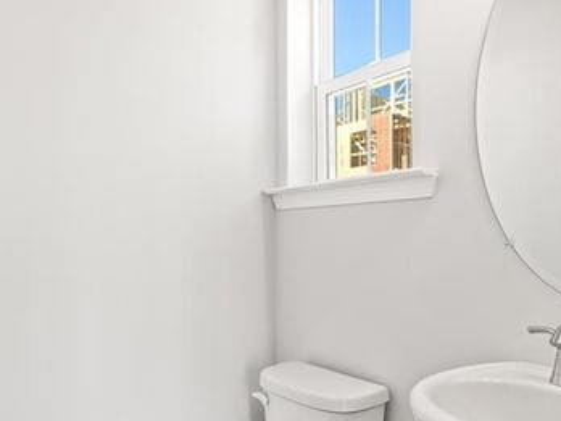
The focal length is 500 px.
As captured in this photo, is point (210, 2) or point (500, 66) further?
point (210, 2)

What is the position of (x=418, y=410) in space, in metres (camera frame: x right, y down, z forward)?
(0.23, 0.34, 0.81)

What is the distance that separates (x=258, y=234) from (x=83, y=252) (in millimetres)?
565

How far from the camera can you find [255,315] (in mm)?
1681

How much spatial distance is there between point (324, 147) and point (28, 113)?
0.93 m

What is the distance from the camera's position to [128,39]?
146cm

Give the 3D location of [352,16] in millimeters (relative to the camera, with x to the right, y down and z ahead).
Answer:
(251, -664, 1759)

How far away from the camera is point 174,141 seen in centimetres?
153

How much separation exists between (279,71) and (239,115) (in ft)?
0.76

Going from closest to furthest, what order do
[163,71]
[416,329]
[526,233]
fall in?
1. [526,233]
2. [416,329]
3. [163,71]

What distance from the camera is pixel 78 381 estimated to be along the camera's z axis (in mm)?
1330

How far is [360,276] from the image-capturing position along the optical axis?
1423 mm

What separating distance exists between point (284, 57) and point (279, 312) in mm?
873

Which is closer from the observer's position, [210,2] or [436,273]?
[436,273]

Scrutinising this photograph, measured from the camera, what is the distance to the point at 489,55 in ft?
3.70

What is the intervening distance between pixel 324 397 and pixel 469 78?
0.86 metres

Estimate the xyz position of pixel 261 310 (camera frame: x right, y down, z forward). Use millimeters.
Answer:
(-61, 343, 1698)

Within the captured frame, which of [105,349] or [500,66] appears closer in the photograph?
[500,66]

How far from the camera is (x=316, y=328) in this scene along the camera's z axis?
1562mm

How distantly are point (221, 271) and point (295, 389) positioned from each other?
0.46 m

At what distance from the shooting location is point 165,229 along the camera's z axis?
1491 mm

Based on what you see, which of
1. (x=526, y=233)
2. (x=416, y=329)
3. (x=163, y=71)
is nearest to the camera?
(x=526, y=233)

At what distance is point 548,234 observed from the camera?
1.01m
